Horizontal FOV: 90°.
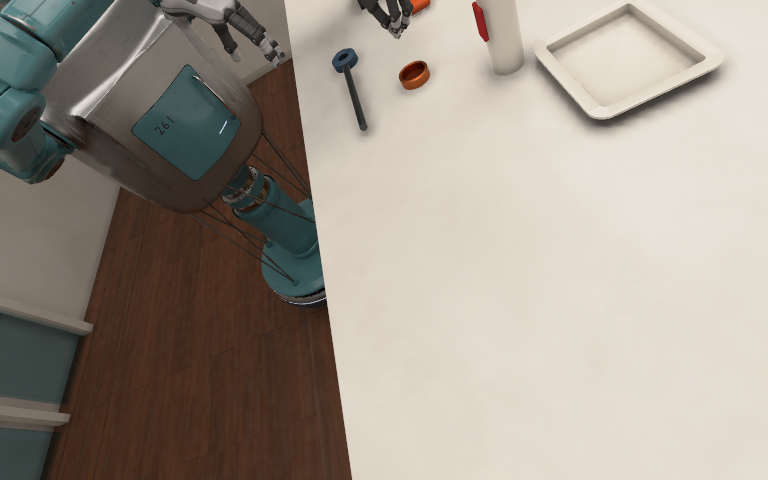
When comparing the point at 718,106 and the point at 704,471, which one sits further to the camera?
the point at 718,106

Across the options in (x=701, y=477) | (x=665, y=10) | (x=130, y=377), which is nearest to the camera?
(x=701, y=477)

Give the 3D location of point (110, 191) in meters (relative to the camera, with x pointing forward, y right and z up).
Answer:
(2.948, -2.087, 0.370)

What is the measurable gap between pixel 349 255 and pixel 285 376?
44.52 inches

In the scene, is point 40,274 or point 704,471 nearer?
point 704,471

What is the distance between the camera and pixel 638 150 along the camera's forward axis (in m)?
0.504

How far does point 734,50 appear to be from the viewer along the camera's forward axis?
0.515 meters

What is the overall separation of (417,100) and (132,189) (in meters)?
0.672

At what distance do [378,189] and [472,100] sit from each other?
8.95 inches

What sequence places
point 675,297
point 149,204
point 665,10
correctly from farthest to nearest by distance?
point 149,204
point 665,10
point 675,297

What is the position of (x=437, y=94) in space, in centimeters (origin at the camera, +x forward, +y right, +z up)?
(72.2, 10.0, 27.2)

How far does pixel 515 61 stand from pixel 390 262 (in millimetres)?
401

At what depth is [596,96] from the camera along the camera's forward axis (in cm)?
56.8

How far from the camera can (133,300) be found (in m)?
2.246

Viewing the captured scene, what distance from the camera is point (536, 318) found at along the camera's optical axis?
1.495ft

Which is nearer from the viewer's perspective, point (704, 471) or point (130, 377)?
point (704, 471)

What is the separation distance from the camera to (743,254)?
15.78 inches

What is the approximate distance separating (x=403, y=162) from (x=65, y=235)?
275.9cm

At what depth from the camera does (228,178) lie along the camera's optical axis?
1.015 meters

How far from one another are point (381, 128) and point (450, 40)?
24.1 centimetres

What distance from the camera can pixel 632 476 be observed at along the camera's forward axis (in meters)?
0.354

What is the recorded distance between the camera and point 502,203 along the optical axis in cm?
55.0

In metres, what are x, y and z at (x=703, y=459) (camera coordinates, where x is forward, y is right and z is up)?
(0.340, 0.281, -0.193)
